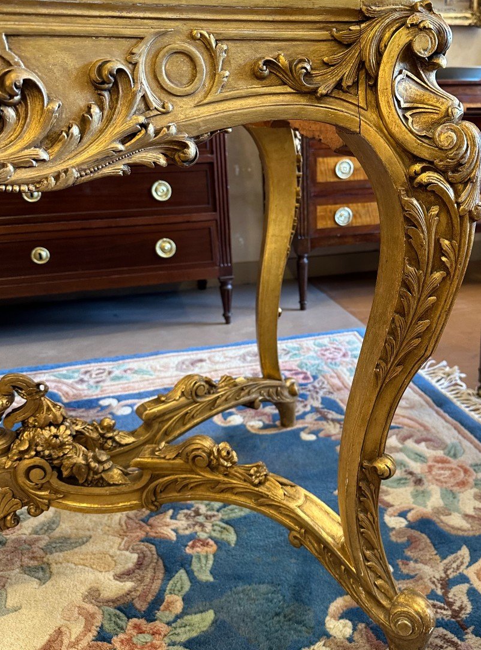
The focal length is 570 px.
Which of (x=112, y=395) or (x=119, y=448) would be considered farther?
(x=112, y=395)

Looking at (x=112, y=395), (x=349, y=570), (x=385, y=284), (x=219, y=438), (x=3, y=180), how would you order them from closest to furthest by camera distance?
(x=3, y=180) → (x=385, y=284) → (x=349, y=570) → (x=219, y=438) → (x=112, y=395)

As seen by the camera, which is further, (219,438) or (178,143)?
(219,438)

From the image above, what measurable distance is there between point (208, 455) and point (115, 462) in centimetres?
22

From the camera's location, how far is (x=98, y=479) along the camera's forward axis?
703 mm

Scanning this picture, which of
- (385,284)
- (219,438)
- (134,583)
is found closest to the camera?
(385,284)

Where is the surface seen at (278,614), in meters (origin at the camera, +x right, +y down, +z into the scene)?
(0.05, 0.35, 0.69)

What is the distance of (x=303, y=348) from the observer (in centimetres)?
158

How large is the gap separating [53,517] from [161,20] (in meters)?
0.75

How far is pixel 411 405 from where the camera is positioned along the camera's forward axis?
122cm

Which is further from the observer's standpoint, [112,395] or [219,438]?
[112,395]

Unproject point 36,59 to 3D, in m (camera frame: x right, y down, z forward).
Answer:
(-0.15, -0.19, 0.41)

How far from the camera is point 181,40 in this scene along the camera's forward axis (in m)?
0.44

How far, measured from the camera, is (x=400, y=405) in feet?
4.04

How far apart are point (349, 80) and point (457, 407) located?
90 centimetres

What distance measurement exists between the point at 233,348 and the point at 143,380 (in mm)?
309

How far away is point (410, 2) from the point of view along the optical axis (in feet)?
1.55

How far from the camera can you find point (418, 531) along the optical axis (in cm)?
83

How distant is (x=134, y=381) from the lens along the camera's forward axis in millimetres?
1406

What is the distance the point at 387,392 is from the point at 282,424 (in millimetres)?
620

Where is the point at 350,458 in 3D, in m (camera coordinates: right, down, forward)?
(0.11, 0.14, 0.58)

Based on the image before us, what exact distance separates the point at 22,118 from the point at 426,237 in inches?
13.2

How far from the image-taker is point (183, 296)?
7.31ft
